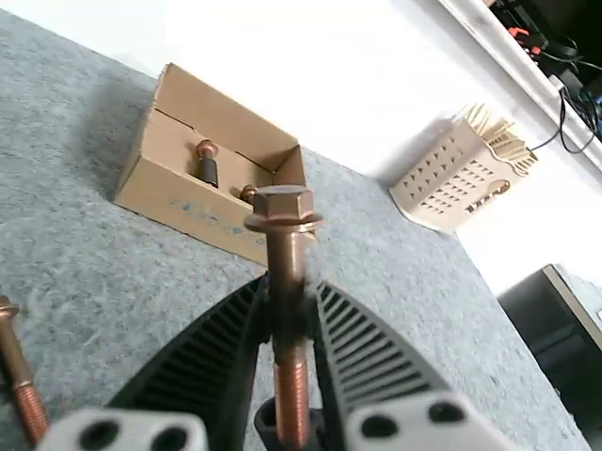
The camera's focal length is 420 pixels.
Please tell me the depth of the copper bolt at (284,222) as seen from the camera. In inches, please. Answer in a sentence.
Along the camera's viewing axis, the copper bolt at (284,222) is 4.0 inches out.
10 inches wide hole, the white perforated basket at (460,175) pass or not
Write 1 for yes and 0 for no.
1
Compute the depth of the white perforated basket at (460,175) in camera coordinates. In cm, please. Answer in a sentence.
In this image, the depth of the white perforated basket at (460,175) is roughly 60.8 centimetres.
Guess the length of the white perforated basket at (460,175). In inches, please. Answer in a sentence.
The span of the white perforated basket at (460,175) along its longest direction is 7.7 inches.
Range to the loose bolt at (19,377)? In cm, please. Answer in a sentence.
The loose bolt at (19,377) is at a depth of 18.9 centimetres.
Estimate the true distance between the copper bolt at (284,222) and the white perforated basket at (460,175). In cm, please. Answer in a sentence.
The distance of the copper bolt at (284,222) from the white perforated basket at (460,175) is about 56.2 centimetres.
